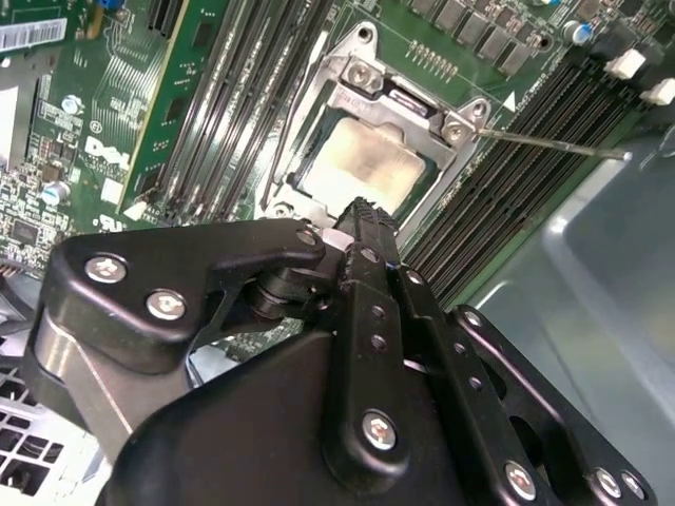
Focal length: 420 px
Is the spot at pixel x=225, y=19 set back farther from the camera than the spot at pixel x=615, y=203? Answer yes or no.

no

Which is further off, the spot at pixel x=153, y=419 or the cpu cover at x=413, y=105?

cpu cover at x=413, y=105

Which has more distance from the camera: the spot at pixel x=500, y=130 or the spot at pixel x=495, y=247?

spot at pixel x=495, y=247

What is the depth value of the spot at pixel x=651, y=172? Report lengths in cm. Just the number.

16.8

What distance separates the cpu cover at x=413, y=105 from the spot at pixel x=651, y=172? Report lengths in cm. Just the number.

10.0

How far does the spot at pixel x=507, y=85 lie from the point of view of this shot? Report lengths in cm. Just the number.

16.8

How far apart are the spot at pixel x=153, y=419 and the spot at pixel x=495, y=247 in real space, point to point? Report lengths in cm. Just the number.

18.7

